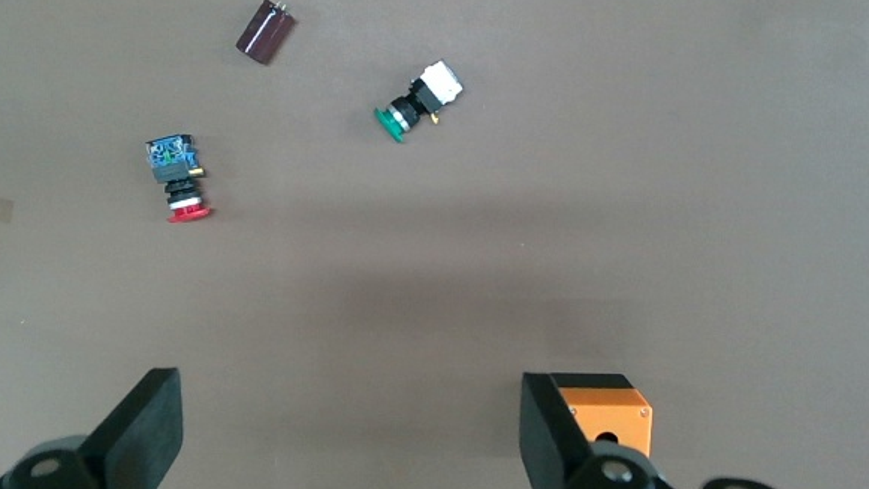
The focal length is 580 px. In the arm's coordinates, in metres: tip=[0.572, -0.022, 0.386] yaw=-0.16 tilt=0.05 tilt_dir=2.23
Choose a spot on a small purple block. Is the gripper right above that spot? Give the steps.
Small purple block: pixel (272, 21)
Spot straight below the gripper: (392, 202)
Gap right in the image ≈ -0.103 m
Gap up in the image ≈ 0.166 m
Image right, in the arm's axes = (cos(yaw), sin(yaw)) = (cos(-0.16), sin(-0.16)) = (0.987, -0.159)
Image up, in the arm's axes = (-sin(yaw), cos(yaw)) = (0.159, 0.987)
Move = gap right × image right + gap up × image up = -0.103 × (0.987, -0.159) + 0.166 × (0.159, 0.987) = (-0.075, 0.180) m
Goal = tip + move = (0.572, -0.022) + (-0.075, 0.180) = (0.497, 0.158) m
Distance to move = √((-0.075)² + 0.180²) = 0.195 m
Lined up (within 0.02 m)? 0.195 ≥ 0.02, so no
